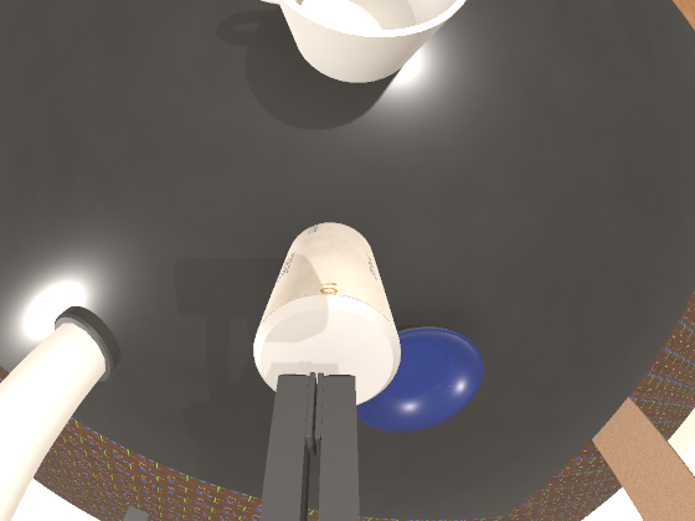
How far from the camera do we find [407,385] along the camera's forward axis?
29.3 cm

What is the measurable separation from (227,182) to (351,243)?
0.106 meters

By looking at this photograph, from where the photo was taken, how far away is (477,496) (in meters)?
0.409

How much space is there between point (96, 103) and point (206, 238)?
159 mm

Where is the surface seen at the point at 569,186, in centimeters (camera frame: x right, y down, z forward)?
(19.4, -6.3, 23.2)

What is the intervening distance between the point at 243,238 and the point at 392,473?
348mm

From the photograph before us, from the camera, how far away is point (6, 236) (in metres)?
0.225

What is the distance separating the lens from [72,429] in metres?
1.435

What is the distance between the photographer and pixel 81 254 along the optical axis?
0.238 meters

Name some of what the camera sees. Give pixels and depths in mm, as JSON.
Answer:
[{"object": "can", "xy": [329, 314], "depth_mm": 126}, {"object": "mug", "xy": [359, 4], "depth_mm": 176}, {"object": "bowl", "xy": [426, 381], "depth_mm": 293}]

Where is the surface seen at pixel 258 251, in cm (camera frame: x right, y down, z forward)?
(-6.9, -0.7, 24.4)

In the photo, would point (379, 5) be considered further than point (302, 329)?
Yes

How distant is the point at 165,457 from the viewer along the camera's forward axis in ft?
1.141

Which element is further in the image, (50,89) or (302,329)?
(50,89)

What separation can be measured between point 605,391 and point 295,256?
469 mm

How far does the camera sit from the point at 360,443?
0.330 meters

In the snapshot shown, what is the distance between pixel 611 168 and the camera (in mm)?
226

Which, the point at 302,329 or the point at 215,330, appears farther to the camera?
the point at 215,330
